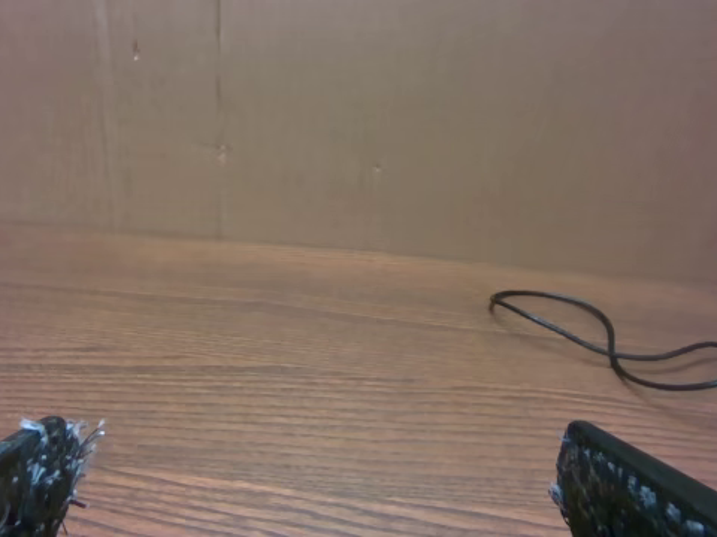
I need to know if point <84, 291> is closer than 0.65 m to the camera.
yes

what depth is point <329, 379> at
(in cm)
39.7 cm

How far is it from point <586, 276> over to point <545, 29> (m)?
0.297 m

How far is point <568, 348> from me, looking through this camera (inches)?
18.7 in

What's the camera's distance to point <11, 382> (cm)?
35.2 cm

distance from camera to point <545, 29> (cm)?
53.1 cm

